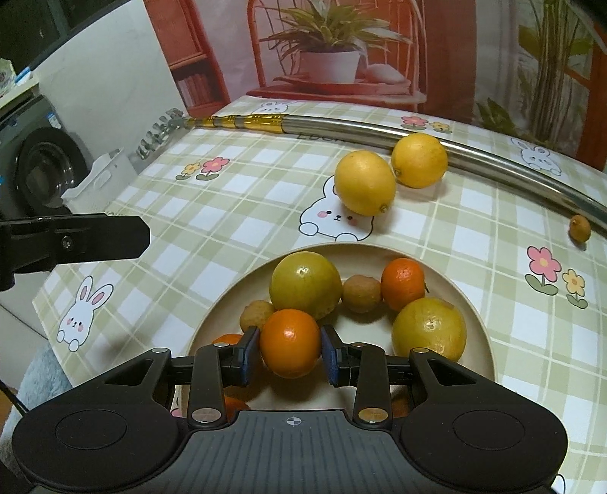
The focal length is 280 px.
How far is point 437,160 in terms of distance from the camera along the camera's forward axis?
9.19 inches

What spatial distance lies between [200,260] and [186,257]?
0.020 metres

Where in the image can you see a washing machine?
(41,171)

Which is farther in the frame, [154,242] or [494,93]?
[494,93]

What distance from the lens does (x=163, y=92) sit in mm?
1004

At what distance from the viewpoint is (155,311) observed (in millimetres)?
242

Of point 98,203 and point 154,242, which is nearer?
point 154,242

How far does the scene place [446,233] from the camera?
22.8 cm

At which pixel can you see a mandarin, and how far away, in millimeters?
[403, 283], 168 millimeters

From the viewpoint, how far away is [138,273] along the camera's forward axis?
0.910 feet

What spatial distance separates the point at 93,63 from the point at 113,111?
0.961 feet

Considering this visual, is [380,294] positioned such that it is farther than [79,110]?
No

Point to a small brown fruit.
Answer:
[580,227]

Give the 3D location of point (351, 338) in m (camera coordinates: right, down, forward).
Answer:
(0.041, 0.050, 0.187)

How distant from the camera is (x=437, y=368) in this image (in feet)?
0.258

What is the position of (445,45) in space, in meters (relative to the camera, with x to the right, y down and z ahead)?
(0.315, -0.449, 0.382)

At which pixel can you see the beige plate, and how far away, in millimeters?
(478, 325), 147 millimeters

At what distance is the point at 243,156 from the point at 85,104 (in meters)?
1.272

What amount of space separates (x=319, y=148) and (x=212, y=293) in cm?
23.4

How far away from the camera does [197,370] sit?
7.8 centimetres

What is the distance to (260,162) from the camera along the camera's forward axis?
355 mm
